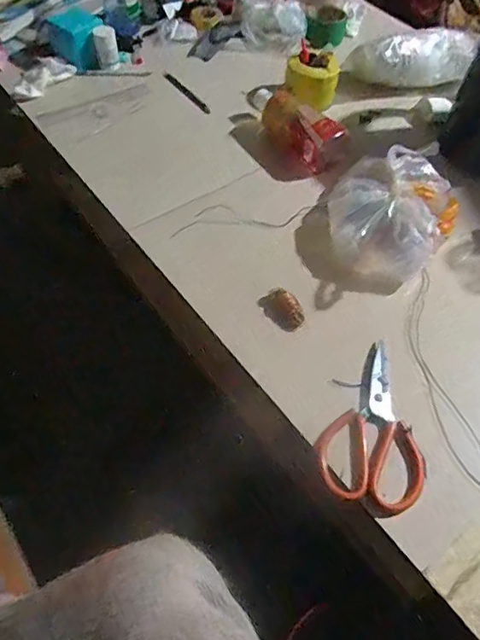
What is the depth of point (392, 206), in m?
0.637
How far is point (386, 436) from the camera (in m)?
0.550
